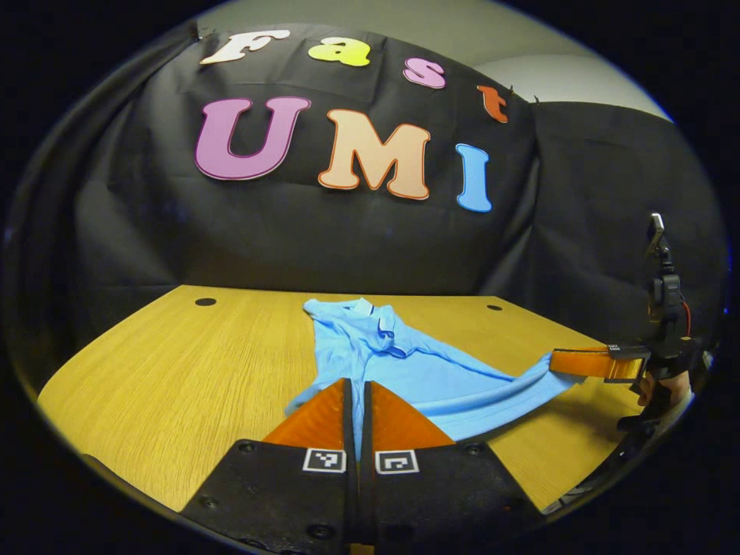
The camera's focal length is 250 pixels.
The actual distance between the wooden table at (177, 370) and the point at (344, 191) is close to 61.0 cm.
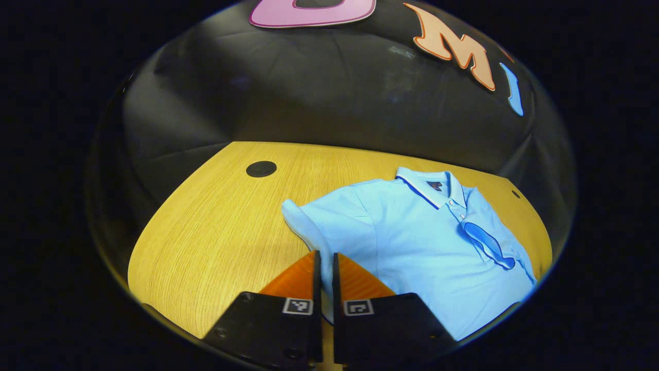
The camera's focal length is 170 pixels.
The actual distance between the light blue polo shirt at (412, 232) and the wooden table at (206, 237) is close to 24.7 cm.
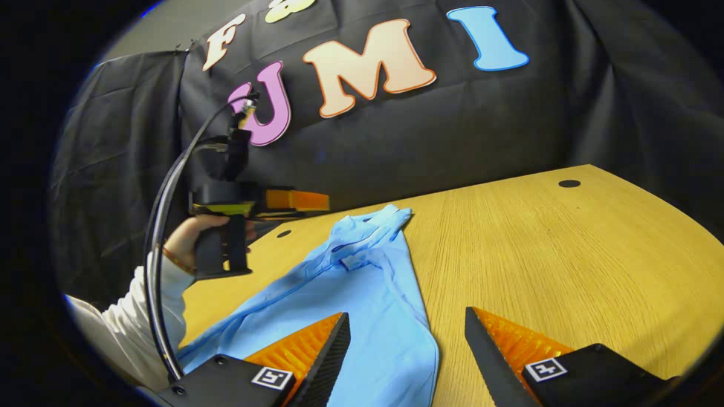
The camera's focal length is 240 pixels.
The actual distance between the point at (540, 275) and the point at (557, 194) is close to 28.7 cm.
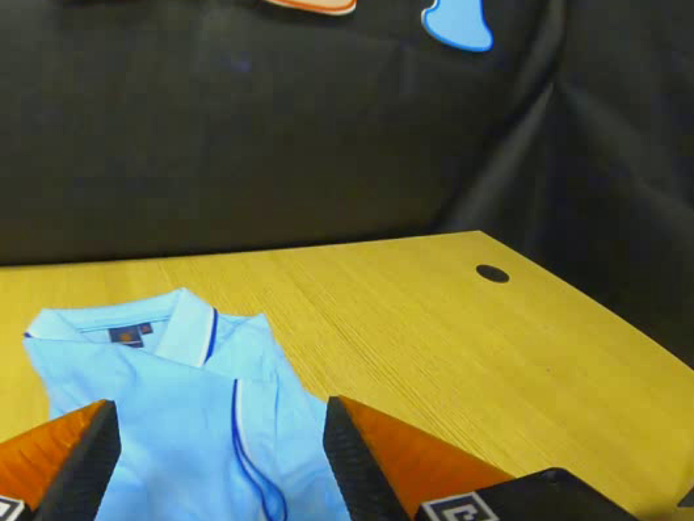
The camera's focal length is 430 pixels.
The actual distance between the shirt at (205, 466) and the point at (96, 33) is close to 40.6 cm.
